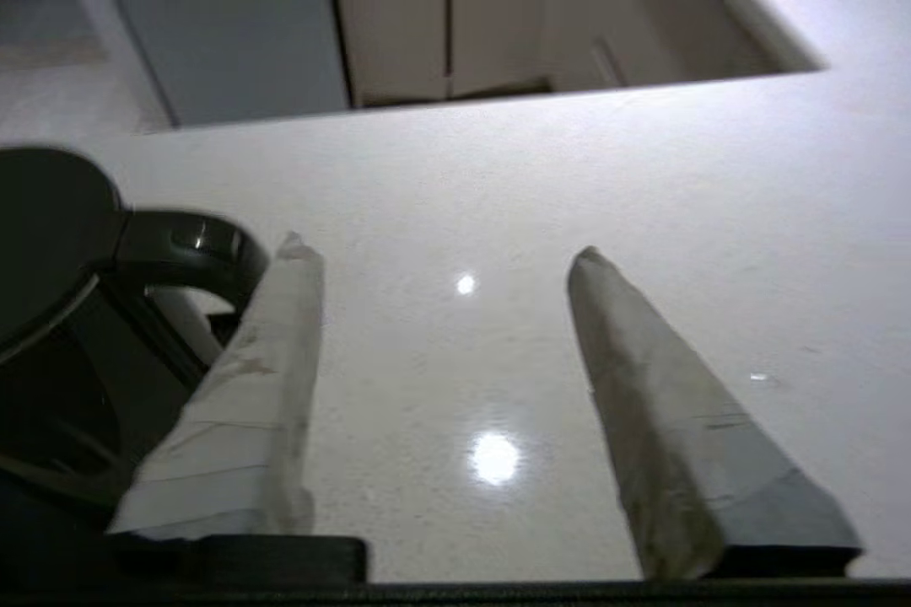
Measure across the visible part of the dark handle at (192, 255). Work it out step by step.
True size: about 3.0 cm
Edge pixels: (183, 285), (205, 216)
Size in pixels = sqrt((205 - 183)^2 + (285 - 216)^2) = 72 px
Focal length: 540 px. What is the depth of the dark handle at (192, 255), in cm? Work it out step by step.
Distance from the camera = focal length * true size / size in pixels = 540 * 3.0 / 72 = 22.5 cm
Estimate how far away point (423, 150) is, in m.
0.60
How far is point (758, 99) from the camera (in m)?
0.61
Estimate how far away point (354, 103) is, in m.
1.91
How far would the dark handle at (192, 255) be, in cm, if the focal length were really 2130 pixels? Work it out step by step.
Distance from the camera = focal length * true size / size in pixels = 2130 * 3.0 / 72 = 88.8 cm
